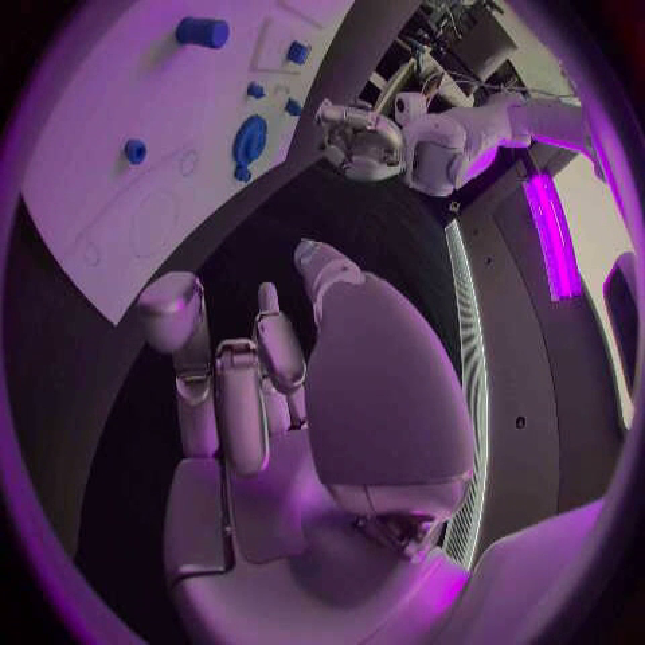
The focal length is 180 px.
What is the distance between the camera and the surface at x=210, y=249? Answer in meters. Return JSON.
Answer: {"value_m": 0.297}
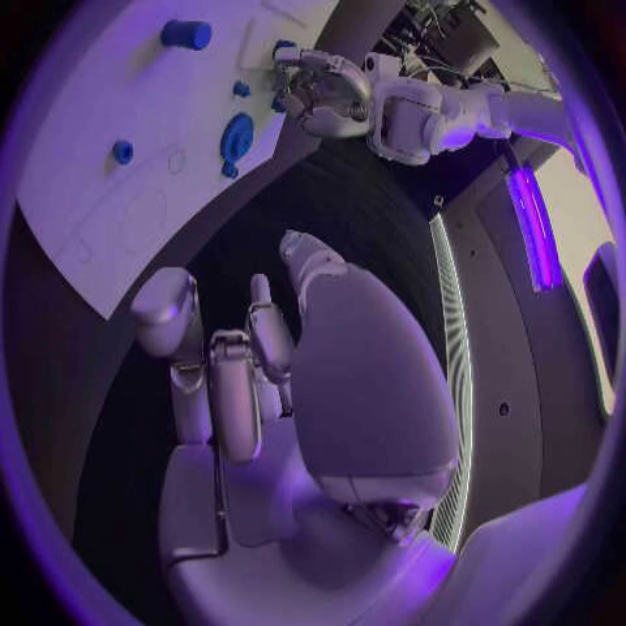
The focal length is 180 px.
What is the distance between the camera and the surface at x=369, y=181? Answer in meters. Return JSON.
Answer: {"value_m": 1.546}
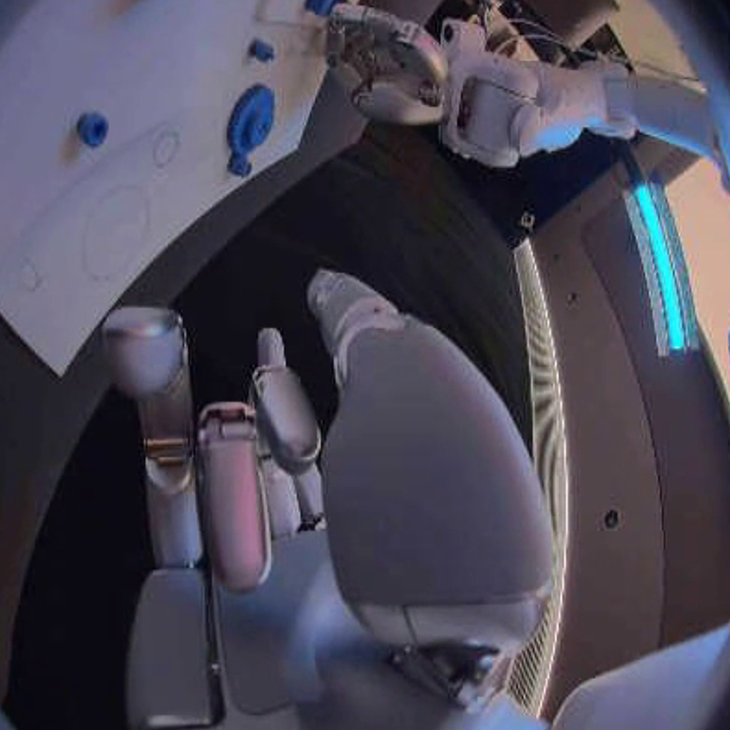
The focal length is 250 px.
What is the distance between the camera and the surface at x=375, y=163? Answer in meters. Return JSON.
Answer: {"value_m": 1.319}
